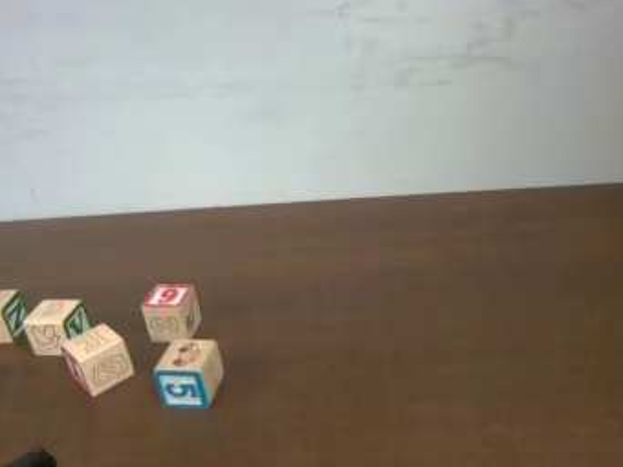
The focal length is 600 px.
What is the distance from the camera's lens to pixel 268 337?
16.68 inches

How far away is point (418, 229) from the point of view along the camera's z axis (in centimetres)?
55.5

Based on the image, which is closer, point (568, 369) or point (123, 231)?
point (568, 369)

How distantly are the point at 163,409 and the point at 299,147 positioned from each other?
1.070ft

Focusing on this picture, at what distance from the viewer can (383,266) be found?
0.50 meters

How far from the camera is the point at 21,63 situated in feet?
1.96

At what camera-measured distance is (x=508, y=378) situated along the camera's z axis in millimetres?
358

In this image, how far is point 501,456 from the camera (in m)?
0.30

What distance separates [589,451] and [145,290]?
358mm

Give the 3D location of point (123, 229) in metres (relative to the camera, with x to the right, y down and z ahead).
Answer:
(-0.191, -0.003, 0.622)

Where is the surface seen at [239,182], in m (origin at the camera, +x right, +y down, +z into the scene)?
(-0.075, -0.053, 0.638)

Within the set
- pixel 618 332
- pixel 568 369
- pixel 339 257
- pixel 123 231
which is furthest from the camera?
pixel 123 231

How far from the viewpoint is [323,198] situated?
2.098ft

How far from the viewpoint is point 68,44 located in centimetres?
58.6

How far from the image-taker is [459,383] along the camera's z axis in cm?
36.0

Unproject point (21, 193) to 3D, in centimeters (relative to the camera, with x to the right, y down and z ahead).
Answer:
(-31.1, -4.2, 65.8)

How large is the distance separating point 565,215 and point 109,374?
0.42 meters

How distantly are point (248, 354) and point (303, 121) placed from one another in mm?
277

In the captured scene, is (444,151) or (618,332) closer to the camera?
(618,332)

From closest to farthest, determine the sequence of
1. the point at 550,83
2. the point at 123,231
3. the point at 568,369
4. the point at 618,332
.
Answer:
the point at 568,369 → the point at 618,332 → the point at 550,83 → the point at 123,231

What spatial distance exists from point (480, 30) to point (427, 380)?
0.35m

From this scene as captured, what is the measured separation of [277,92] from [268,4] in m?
0.08
